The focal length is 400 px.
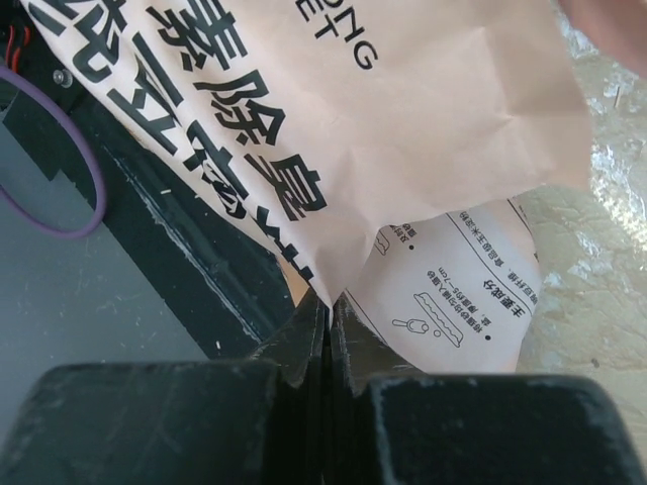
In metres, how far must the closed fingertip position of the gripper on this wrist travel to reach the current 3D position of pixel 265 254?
0.14

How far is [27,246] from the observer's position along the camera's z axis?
352mm

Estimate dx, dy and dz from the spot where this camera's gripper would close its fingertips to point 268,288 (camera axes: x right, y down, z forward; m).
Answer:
(-0.044, 0.011, 0.140)

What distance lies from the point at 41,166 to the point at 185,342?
190 mm

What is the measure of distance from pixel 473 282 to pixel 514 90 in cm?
7.2

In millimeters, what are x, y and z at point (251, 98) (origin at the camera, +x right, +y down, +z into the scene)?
(-22, -41, 108)

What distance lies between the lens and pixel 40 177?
33.0 cm

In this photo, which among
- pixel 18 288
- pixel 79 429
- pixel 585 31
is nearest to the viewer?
pixel 79 429

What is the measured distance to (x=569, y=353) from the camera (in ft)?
0.78

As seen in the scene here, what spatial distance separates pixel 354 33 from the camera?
103mm

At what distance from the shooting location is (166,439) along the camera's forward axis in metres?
0.03

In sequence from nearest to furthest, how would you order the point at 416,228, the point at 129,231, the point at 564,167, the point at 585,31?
the point at 564,167 < the point at 416,228 < the point at 585,31 < the point at 129,231

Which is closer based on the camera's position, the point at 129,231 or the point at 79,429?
the point at 79,429

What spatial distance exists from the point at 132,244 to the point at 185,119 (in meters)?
0.24

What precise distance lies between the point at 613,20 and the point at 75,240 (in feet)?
1.31

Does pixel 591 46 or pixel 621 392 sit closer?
pixel 591 46

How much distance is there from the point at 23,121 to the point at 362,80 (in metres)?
0.34

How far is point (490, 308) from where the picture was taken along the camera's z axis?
0.489 ft

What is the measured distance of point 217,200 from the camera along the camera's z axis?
0.373ft

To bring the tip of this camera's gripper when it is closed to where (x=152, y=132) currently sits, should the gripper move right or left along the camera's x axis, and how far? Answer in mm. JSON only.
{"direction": "left", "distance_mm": 50}

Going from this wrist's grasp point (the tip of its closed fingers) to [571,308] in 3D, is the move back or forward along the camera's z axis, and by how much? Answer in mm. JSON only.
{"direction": "forward", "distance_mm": 83}

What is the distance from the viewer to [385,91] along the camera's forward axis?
0.11 m

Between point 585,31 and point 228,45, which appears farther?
point 585,31

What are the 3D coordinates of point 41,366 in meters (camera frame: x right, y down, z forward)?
(-0.282, 0.114, 0.382)

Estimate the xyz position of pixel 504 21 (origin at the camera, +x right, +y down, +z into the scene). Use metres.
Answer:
(0.042, -0.055, 0.095)

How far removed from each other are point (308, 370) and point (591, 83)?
0.719 feet

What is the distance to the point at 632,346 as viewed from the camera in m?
0.23
